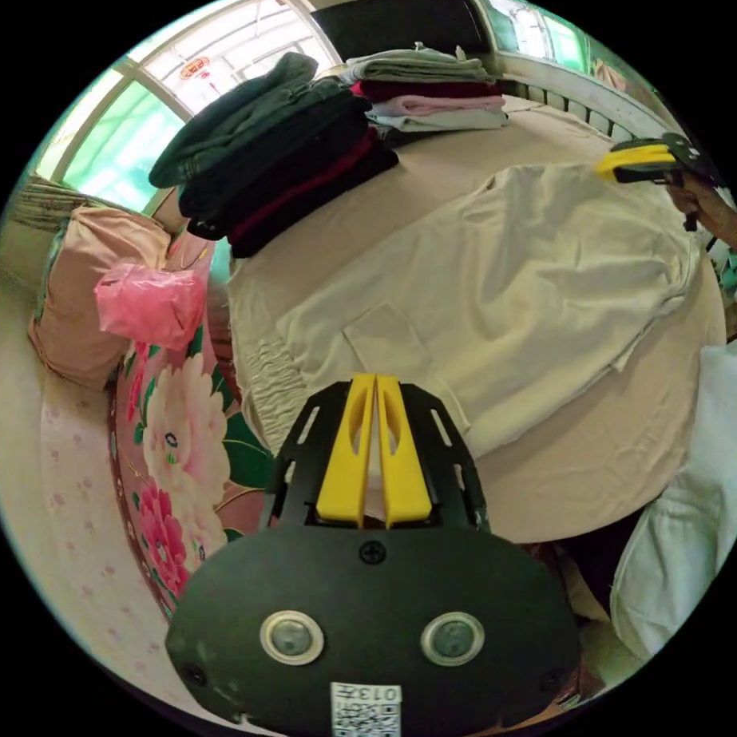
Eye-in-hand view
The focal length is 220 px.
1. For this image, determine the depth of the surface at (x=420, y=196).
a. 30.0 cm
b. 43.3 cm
a
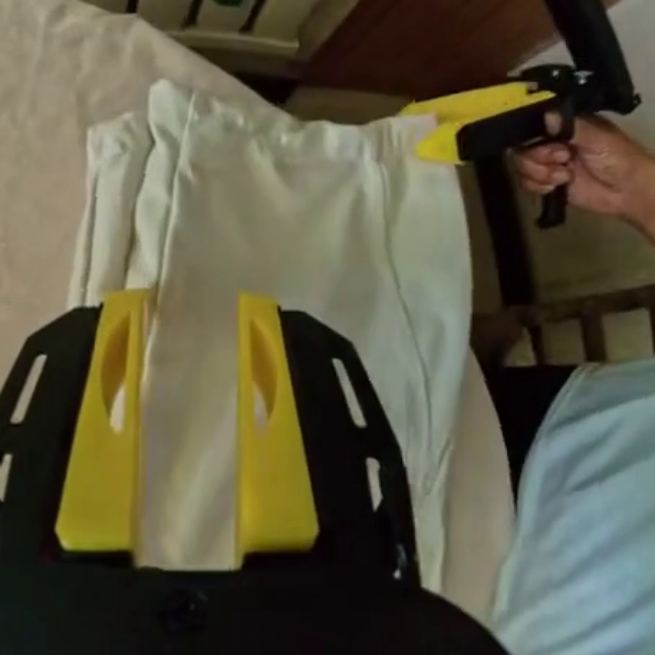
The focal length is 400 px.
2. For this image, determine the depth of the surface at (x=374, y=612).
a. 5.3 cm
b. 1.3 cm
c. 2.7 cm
a
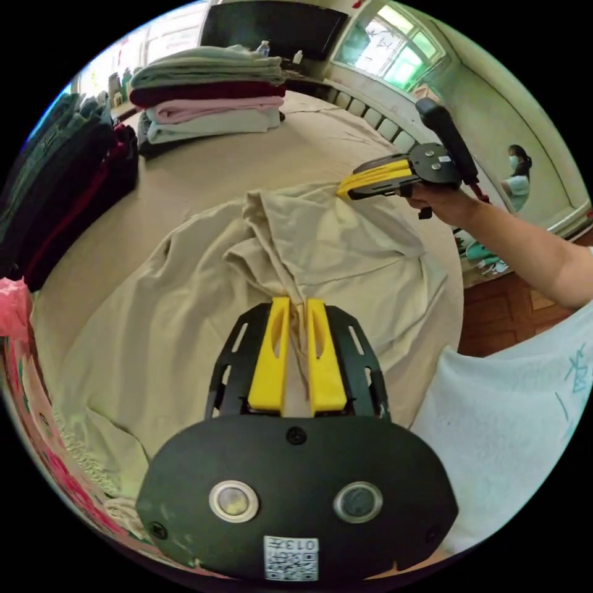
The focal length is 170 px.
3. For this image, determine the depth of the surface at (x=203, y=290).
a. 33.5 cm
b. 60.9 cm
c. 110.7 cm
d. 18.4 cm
d
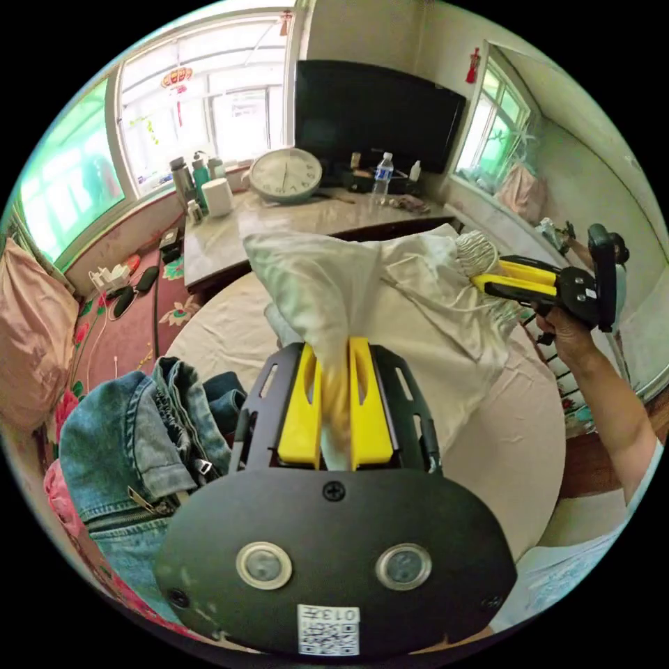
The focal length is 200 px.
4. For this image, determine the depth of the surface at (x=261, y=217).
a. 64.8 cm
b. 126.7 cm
a
